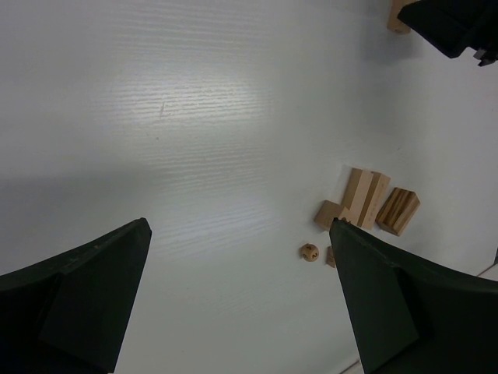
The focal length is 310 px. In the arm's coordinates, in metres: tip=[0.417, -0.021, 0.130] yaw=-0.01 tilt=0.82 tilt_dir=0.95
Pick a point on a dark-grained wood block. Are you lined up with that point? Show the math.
Dark-grained wood block: pixel (401, 204)
Going straight down, the gripper lands at: (165, 182)
Offset right in the image ≈ 0.319 m
Offset up in the image ≈ -0.067 m
Image right, in the arm's axes = (cos(yaw), sin(yaw)) = (cos(-0.01), sin(-0.01)) = (1.000, -0.010)
Image up, in the arm's axes = (-sin(yaw), cos(yaw)) = (0.010, 1.000)
Move = offset right * image right + offset up * image up = 0.319 * (1.000, -0.010) + (-0.067) * (0.010, 1.000) = (0.318, -0.070) m
New position = tip + move = (0.417, -0.021) + (0.318, -0.070) = (0.735, -0.091) m
Length of the move = sqrt(0.318^2 + (-0.070)^2) = 0.326 m
Lined up (within 0.02 m)? 0.326 >= 0.02, so no
